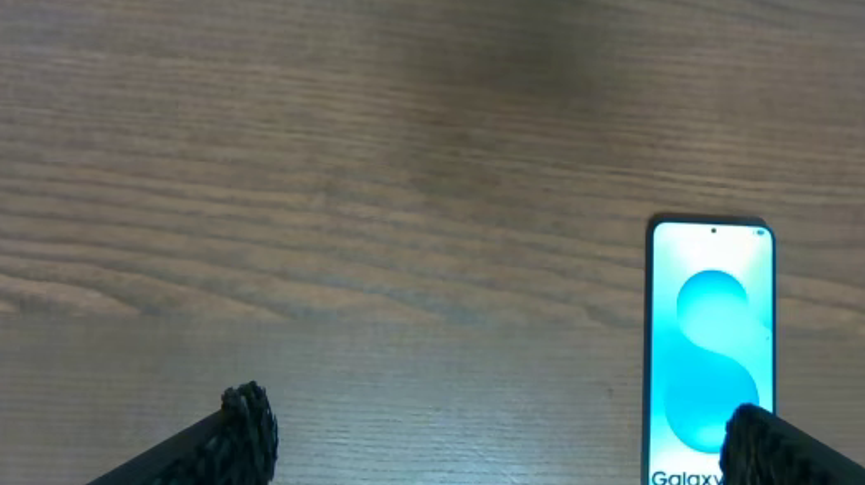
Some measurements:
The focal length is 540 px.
the phone at 710,253 along-axis offset from the jaw tips: 20.3 cm.
the phone at 710,253 lateral side vs the fingertips: Right.
